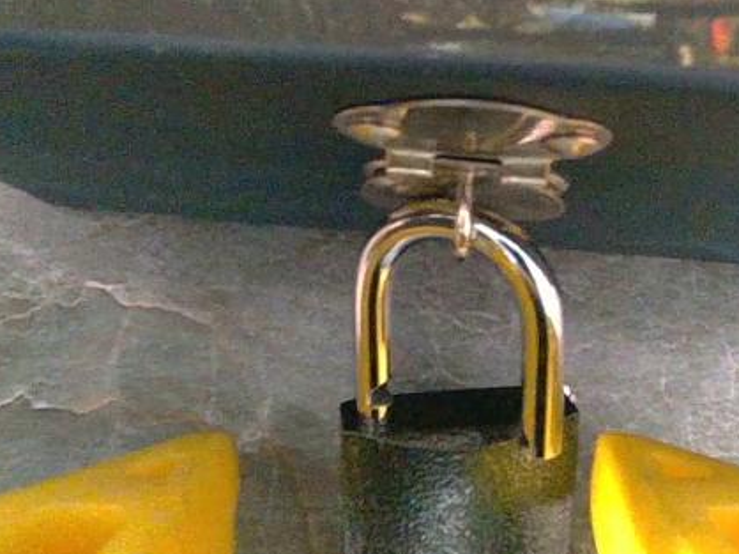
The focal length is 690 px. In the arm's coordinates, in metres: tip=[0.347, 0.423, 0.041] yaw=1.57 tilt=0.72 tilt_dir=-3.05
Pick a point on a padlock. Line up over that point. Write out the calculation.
Padlock: pixel (457, 477)
Spot straight below the gripper: (418, 466)
Error right in the picture ≈ 0.005 m
Error up in the picture ≈ 0.000 m
Picture right, in the arm's axes = (cos(yaw), sin(yaw)) = (cos(1.57), sin(1.57)) = (0.001, 1.000)
Picture up, in the arm's axes = (-sin(yaw), cos(yaw)) = (-1.000, 0.001)
Move = error right · picture right + error up · picture up = 0.005 · (0.001, 1.000) + 0.000 · (-1.000, 0.001) = (0.000, 0.005) m
Goal = tip + move = (0.347, 0.423) + (0.000, 0.005) = (0.347, 0.428) m
Length of the move = √(0.000² + 0.005²) = 0.005 m
Lined up to begin with (within 0.02 m)? 0.005 < 0.02, so yes
